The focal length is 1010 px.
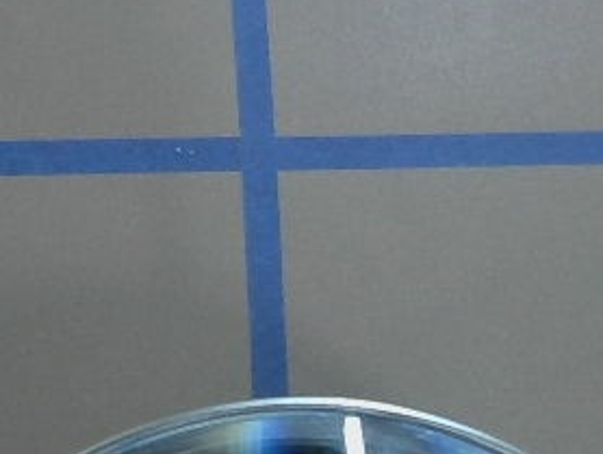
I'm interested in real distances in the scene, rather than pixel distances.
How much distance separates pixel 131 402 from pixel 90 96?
87 millimetres

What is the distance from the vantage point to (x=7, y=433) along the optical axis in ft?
0.86

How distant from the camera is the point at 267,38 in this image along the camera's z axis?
0.30 meters

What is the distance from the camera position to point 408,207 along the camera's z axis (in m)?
0.29

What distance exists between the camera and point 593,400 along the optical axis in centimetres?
28.4

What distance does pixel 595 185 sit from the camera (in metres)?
0.30

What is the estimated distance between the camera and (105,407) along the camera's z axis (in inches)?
10.54

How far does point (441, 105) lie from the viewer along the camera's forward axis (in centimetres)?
29.9

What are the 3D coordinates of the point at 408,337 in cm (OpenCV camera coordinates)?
(3.0, 3.1, 28.2)

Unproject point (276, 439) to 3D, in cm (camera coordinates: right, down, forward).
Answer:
(-0.6, 4.7, 21.9)

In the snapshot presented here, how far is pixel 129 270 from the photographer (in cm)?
27.7

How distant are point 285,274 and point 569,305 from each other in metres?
0.08

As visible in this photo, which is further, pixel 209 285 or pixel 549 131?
pixel 549 131

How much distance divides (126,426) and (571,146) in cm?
15.2

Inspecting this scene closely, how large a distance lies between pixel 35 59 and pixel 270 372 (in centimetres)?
11.0

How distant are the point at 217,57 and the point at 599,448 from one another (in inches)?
6.12

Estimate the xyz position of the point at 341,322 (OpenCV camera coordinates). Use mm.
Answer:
(11, 27, 281)

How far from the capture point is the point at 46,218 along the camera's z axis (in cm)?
27.8

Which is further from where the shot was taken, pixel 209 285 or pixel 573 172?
pixel 573 172

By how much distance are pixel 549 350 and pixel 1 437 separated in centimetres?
15.4

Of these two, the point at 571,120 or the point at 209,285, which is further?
the point at 571,120
